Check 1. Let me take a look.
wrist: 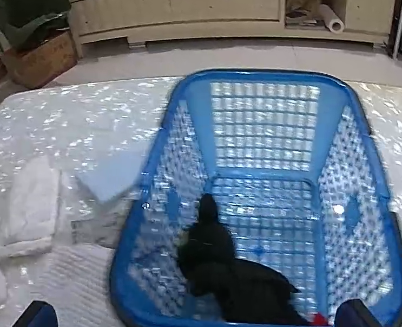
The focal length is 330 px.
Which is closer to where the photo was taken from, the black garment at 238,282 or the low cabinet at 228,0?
The black garment.
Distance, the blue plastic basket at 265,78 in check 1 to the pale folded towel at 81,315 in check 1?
It comes to 28.5 centimetres.
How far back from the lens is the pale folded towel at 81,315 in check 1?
Looks like 26.6 centimetres.
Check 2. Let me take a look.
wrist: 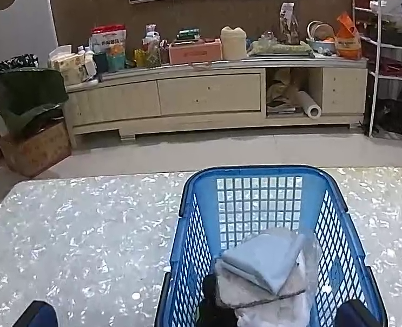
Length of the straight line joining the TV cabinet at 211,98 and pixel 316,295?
Estimated: 144.8 centimetres.
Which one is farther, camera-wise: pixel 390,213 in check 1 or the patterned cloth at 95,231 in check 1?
The more distant is the patterned cloth at 95,231 in check 1.
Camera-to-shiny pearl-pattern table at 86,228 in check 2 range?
The camera is 52.4 centimetres from the shiny pearl-pattern table at 86,228 in check 2.
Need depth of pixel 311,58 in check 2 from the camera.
157.9 centimetres.
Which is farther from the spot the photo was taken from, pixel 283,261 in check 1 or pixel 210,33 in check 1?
Pixel 210,33 in check 1 is the farther one.
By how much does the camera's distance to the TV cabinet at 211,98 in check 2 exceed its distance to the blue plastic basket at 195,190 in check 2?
Something like 131.9 centimetres.
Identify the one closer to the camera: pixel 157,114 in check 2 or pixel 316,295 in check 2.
Pixel 316,295 in check 2 is nearer.
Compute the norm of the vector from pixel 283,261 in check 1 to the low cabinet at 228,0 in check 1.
The distance is about 144.7 centimetres.
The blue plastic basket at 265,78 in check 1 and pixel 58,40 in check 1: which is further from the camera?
Looks like pixel 58,40 in check 1.
